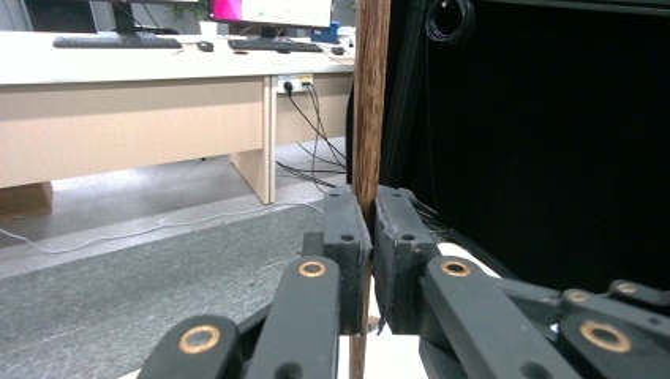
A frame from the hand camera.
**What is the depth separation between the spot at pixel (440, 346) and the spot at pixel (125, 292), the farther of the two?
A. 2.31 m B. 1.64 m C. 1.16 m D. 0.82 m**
C.

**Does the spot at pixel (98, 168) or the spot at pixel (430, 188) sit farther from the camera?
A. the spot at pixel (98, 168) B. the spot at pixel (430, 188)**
B.

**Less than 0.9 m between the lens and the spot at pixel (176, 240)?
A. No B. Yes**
A.

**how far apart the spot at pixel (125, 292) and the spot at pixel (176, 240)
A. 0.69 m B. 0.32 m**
B.

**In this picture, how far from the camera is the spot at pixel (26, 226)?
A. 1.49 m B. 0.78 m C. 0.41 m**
A.

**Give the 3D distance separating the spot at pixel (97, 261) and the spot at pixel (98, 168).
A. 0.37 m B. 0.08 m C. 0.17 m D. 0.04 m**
A.

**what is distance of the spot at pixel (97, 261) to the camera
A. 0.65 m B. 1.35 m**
B.

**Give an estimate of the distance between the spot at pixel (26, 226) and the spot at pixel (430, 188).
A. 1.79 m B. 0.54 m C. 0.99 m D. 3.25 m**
A.

